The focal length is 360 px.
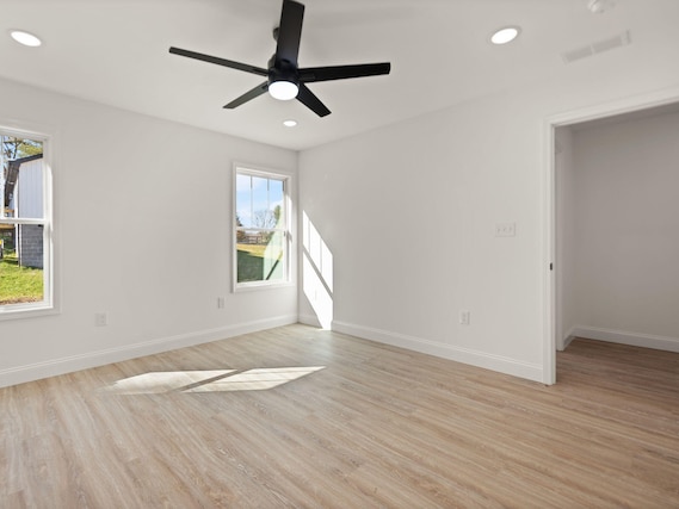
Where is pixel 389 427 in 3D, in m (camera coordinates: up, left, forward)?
(-1.12, -0.32, 2.38)

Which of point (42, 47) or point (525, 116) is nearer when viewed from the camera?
point (42, 47)

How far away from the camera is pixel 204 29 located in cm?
231

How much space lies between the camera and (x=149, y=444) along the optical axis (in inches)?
83.3

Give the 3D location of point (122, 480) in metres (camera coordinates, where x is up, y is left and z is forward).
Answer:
(-1.15, 1.10, 1.79)

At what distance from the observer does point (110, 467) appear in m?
1.89

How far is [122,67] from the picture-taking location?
272 cm

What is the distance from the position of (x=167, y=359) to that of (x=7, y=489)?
6.32ft

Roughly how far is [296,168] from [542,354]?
3.79 meters

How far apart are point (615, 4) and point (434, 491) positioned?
2.78m

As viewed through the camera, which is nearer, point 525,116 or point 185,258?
point 525,116

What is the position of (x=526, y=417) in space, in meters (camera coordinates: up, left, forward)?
(-1.11, -1.27, 2.53)

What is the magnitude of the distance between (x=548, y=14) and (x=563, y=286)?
124 inches

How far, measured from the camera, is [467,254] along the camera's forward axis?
11.9 feet

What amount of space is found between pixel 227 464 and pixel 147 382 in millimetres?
1486

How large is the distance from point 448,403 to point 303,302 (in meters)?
2.89

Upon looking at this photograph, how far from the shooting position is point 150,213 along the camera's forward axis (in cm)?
379

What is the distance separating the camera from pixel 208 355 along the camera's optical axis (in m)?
3.76

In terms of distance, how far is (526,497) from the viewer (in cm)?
175

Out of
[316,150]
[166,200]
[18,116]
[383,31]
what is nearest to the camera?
[383,31]

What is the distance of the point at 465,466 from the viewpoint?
1.98 meters

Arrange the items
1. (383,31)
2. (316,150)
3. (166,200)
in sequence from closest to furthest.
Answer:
(383,31)
(166,200)
(316,150)

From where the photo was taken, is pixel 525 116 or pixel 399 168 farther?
pixel 399 168
